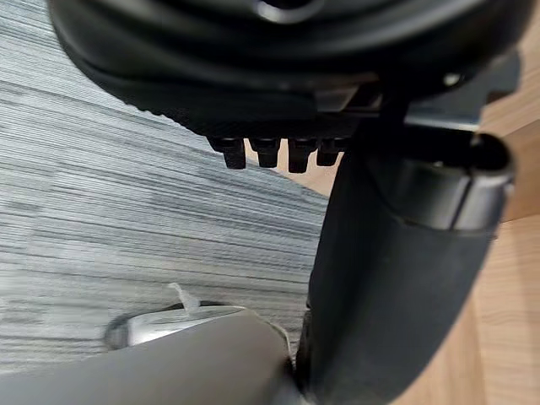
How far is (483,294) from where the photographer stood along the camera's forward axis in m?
0.59

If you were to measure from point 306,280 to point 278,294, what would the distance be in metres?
0.08

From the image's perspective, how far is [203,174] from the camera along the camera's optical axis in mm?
553

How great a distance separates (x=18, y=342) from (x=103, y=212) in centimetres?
22.2

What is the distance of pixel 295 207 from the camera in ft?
2.06

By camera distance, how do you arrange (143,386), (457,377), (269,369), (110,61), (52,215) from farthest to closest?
(457,377), (52,215), (269,369), (143,386), (110,61)

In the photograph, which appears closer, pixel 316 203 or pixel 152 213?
pixel 152 213

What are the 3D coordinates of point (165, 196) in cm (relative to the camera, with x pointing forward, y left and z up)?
(50.7, 23.1, 3.7)

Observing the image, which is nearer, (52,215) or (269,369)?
(269,369)

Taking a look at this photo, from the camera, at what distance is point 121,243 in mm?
453

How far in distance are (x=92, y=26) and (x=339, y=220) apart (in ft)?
0.19

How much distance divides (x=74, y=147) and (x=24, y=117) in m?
0.09

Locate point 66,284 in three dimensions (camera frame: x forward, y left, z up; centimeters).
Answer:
(40.4, 34.3, -11.2)

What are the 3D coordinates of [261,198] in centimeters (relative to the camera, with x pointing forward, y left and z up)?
(59.6, 4.7, 3.7)

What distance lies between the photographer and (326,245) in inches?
2.65

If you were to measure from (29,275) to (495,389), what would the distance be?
35.12 inches

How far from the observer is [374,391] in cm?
6.8

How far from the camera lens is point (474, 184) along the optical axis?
4.2 cm

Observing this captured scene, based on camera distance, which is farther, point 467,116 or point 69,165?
point 69,165

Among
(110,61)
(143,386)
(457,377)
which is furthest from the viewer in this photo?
(457,377)

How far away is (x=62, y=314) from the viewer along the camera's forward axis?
1.288 feet

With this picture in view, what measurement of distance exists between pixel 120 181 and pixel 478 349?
835 mm

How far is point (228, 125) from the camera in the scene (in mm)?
66
